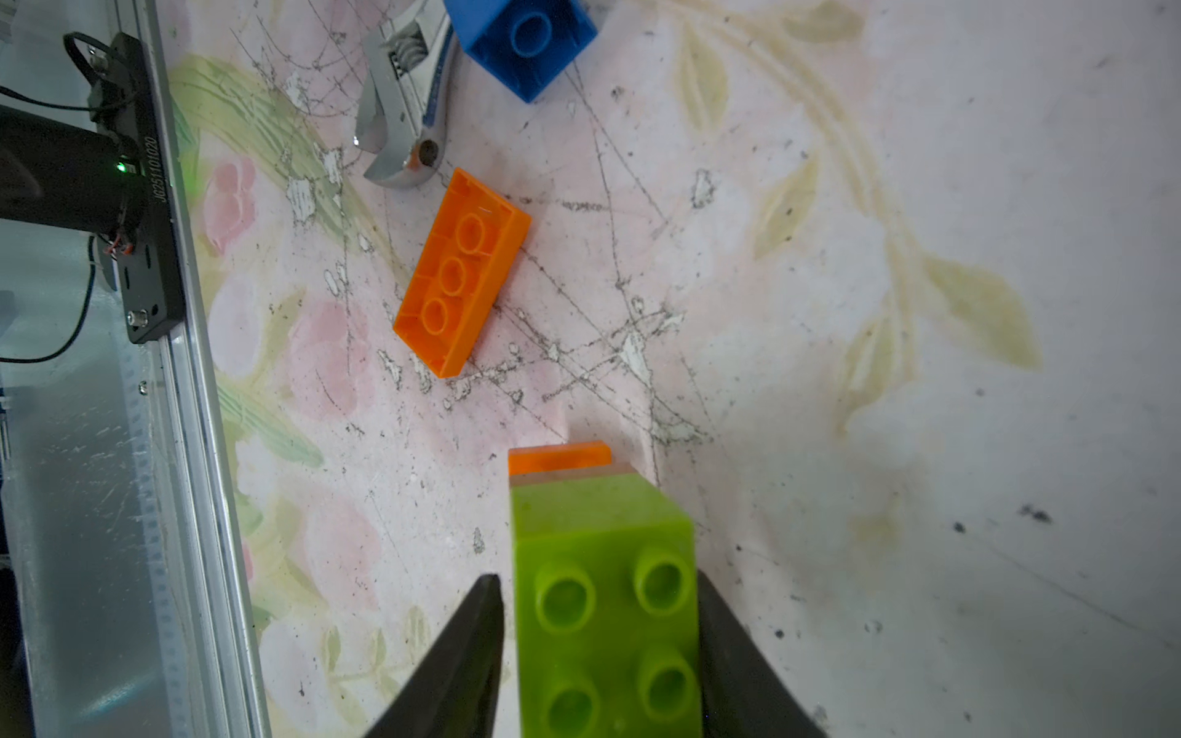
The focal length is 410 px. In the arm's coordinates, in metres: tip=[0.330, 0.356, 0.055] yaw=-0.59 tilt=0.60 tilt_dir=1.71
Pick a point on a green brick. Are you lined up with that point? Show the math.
Green brick: pixel (607, 607)
Where the gripper would land, going straight down: (587, 597)
Gap right in the image ≈ 0.014 m
Gap up in the image ≈ 0.013 m, after correcting for the viewing angle (in raw pixels, the point is below the landing spot)
Image right, in the arm's axes = (cos(yaw), sin(yaw)) = (cos(-0.59), sin(-0.59)) = (0.831, -0.556)
Image up, in the arm's axes = (-sin(yaw), cos(yaw)) = (0.556, 0.831)
Move = gap right × image right + gap up × image up = 0.014 × (0.831, -0.556) + 0.013 × (0.556, 0.831) = (0.019, 0.003) m
Goal = tip + move = (0.330, 0.356) + (0.019, 0.003) = (0.349, 0.359) m
Length of the move = √(0.019² + 0.003²) = 0.019 m
Lined up (within 0.02 m)? 0.019 < 0.02, so yes
